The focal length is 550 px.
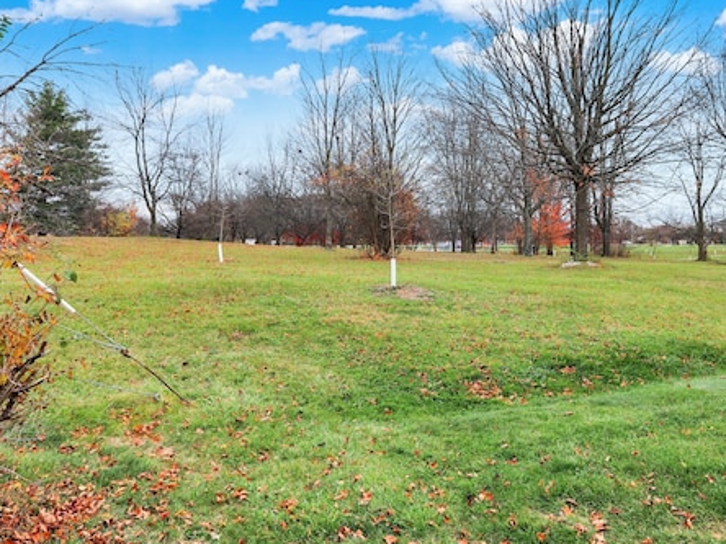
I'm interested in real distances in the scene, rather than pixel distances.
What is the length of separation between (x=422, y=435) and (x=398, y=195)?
1755cm

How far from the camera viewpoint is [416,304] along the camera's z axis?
1125cm

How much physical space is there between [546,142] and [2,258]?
1922 centimetres

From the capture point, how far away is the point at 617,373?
774 cm

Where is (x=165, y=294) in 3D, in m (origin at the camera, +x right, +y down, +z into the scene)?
(-4.00, 0.45, 11.56)

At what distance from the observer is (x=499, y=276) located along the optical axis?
1592 cm

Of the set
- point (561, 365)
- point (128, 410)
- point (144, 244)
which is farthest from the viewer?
point (144, 244)

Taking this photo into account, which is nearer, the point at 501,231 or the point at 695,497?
the point at 695,497

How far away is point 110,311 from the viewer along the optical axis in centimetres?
1037

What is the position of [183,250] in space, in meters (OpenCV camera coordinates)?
(-8.04, -1.00, 25.44)

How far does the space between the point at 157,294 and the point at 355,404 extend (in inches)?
253

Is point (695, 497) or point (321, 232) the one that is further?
point (321, 232)

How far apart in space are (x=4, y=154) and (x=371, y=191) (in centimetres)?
1882

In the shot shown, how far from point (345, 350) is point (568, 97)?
14.6 metres

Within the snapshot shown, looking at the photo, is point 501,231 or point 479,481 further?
point 501,231

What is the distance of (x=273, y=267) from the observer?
17998mm

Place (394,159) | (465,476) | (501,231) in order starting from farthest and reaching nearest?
(501,231) > (394,159) > (465,476)

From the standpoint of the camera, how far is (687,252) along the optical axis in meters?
44.9

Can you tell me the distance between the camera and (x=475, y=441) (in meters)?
5.30

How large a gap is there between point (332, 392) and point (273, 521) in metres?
3.07

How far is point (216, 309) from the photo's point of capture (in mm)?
10575

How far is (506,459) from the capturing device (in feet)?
15.8

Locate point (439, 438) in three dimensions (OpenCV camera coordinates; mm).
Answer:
(779, 1676, 5538)
